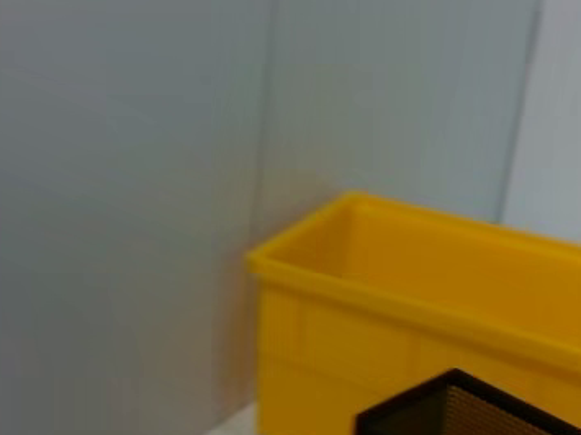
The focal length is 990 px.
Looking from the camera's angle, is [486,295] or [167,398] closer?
[167,398]

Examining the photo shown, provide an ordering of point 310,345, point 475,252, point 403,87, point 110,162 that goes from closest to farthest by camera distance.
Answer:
point 110,162, point 310,345, point 475,252, point 403,87

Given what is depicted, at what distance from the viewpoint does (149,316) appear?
0.507 metres

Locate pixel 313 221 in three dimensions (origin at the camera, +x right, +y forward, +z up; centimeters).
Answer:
(1.3, 58.9, -0.2)

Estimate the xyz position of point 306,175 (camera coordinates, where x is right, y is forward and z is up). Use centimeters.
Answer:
(1.0, 60.6, 2.5)

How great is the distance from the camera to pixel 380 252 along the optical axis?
0.636 m

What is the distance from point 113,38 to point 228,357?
226 mm

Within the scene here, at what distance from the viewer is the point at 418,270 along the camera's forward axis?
24.75 inches

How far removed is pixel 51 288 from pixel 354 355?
17.1 cm

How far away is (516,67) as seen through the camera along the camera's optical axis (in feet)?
2.824

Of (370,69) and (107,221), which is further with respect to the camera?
(370,69)

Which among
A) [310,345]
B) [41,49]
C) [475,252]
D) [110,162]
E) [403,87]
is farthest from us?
[403,87]

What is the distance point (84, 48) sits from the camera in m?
0.415

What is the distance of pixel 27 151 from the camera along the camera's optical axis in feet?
1.320

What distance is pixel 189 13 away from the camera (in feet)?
1.536

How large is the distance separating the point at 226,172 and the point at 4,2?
0.603 ft

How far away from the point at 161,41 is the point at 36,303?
13.2 centimetres

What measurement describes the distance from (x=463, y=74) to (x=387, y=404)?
39.9 cm

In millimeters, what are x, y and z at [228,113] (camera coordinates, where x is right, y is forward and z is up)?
(-32, 517, 54)

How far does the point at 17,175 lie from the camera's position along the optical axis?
40.0cm

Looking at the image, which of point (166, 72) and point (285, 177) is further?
point (285, 177)

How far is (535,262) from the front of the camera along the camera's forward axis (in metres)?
0.595

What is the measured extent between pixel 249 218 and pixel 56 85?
182 mm
